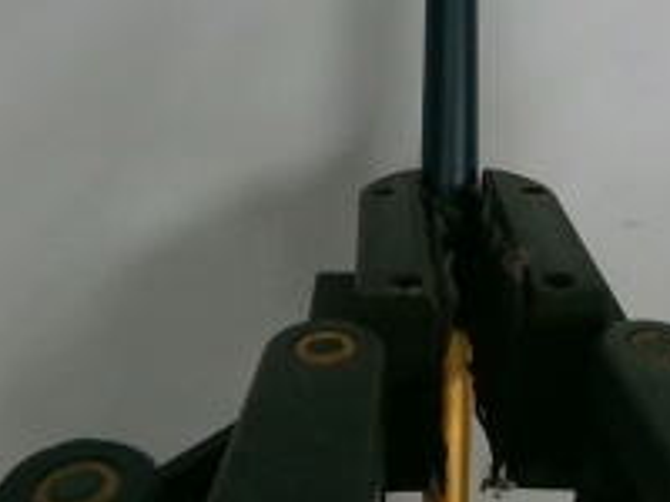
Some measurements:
3D distance between the spot at pixel <346, 142> and the paintbrush at <450, 11> (inches) = 1.5
the paintbrush at <450, 11>/the spot at pixel <396, 55> farther from lens = spot at pixel <396, 55>
camera-to-spot at pixel <202, 312> distance (inches) = 4.9
estimated depth of the spot at pixel <346, 142> (inches) = 4.8
